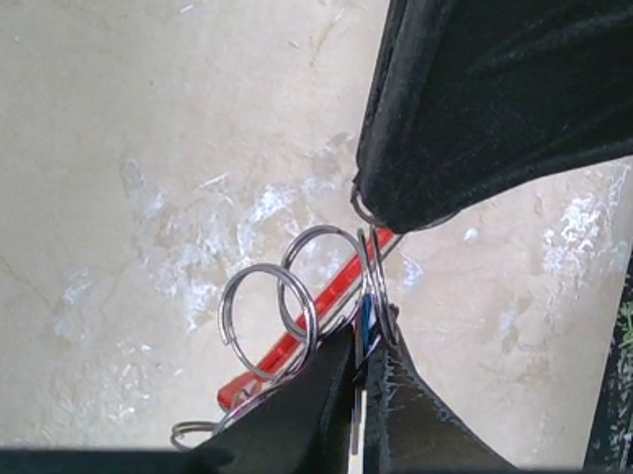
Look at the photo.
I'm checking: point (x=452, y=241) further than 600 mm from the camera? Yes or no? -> No
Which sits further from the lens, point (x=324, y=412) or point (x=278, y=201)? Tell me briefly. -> Point (x=278, y=201), it's more distant.
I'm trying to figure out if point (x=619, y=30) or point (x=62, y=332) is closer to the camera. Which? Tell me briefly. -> Looks like point (x=619, y=30).
